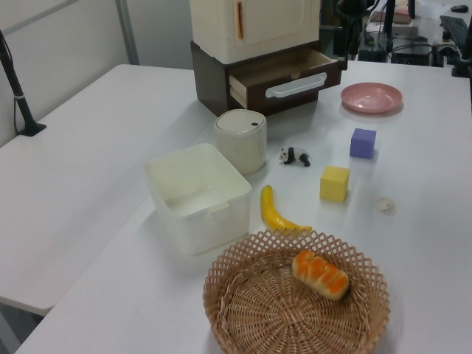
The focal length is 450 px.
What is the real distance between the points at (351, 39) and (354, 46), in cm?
9.4
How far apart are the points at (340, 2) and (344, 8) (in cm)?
1.6
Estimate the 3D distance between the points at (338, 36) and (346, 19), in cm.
4.2
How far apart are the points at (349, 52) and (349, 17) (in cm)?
14.0
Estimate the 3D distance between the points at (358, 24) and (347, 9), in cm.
6.7
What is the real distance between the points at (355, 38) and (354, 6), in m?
0.127
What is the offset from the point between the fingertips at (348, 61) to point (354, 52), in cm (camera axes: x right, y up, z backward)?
2.1, 2.8, -2.6
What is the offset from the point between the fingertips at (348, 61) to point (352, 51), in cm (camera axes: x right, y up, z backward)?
1.7, 3.0, -2.7
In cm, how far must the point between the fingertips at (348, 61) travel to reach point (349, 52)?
4.4
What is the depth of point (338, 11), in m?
0.971
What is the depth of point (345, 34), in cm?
95.9
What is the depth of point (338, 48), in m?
1.004
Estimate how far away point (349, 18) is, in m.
0.969
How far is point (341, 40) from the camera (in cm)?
97.0
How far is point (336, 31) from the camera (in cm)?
96.5
